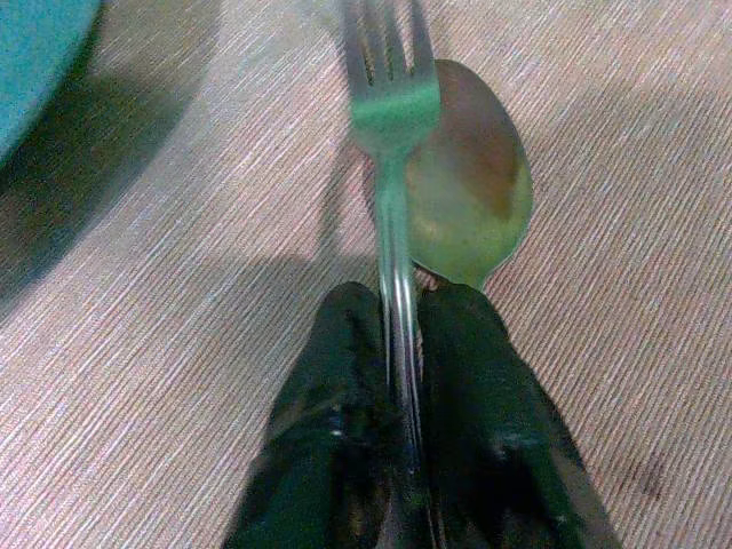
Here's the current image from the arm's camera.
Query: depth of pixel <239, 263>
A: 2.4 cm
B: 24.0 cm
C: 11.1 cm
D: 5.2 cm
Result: C
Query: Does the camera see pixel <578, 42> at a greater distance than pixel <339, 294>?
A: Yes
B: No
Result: A
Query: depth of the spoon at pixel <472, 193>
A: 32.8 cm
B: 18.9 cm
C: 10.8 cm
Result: C
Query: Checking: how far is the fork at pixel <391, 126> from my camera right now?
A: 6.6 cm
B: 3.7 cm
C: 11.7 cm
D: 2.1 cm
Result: C
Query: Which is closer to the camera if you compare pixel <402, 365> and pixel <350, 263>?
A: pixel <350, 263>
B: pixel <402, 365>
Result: B
